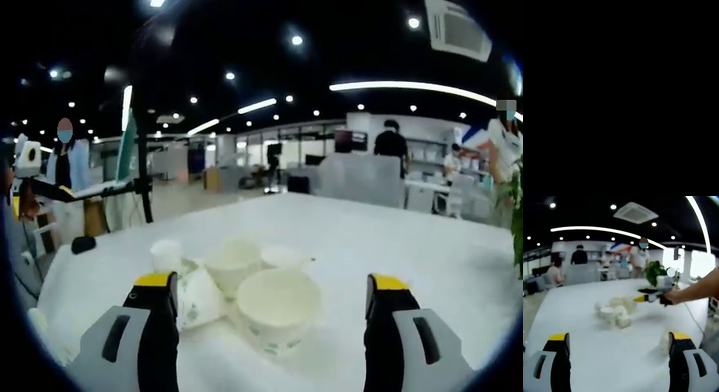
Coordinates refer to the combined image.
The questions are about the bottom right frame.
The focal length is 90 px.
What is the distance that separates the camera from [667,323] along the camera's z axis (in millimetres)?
380

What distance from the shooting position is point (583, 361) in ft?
0.604

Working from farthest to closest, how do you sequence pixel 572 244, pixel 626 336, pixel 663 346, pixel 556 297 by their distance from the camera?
pixel 572 244
pixel 556 297
pixel 626 336
pixel 663 346

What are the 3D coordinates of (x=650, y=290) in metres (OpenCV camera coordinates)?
(0.152, -0.016, 0.430)

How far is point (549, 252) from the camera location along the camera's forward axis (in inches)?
123.25

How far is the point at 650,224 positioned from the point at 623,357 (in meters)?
4.205

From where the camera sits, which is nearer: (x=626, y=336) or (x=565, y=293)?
(x=626, y=336)

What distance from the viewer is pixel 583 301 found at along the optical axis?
1.857ft

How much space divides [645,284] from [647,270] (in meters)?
0.312

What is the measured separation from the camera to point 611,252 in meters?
5.010

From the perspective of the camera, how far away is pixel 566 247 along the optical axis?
3611mm

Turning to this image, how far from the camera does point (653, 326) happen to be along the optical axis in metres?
0.369

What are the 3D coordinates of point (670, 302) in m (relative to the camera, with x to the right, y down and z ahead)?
(0.238, 0.041, 0.372)

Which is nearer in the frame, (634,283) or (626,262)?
(634,283)

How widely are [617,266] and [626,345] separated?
110.02 inches

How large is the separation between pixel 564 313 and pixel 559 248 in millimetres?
4974

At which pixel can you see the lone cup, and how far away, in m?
(664, 342), 0.208 m

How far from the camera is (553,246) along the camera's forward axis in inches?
125.24
